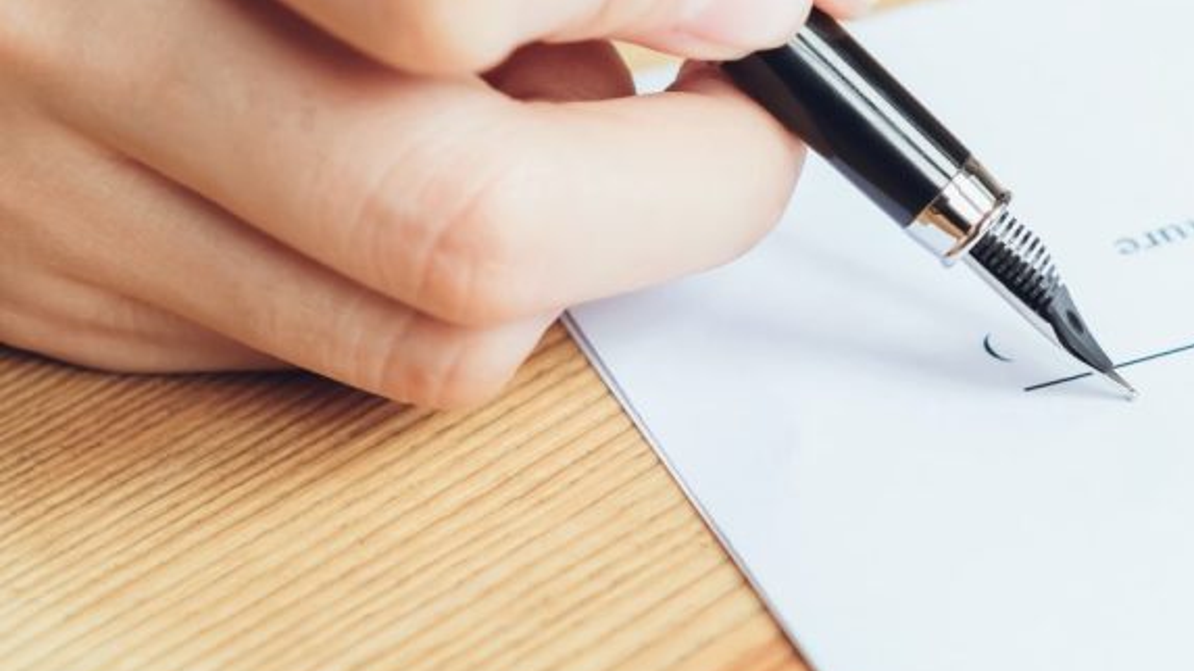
Say how far the pen tip touching paper located at column 1040, row 292 is from the spot at pixel column 1111, row 463. -> 16mm.
In this picture, how far from the camera is the pen tip touching paper located at column 1040, row 292? -> 300mm.
Camera-to-spot at pixel column 194, row 121 range? -> 298mm.
What's the straight distance from the spot at pixel column 40, row 101 over to the spot at pixel column 130, row 453? -> 32mm.
Along the viewing direction, how far away is the spot at pixel column 1111, row 463? -> 293mm.
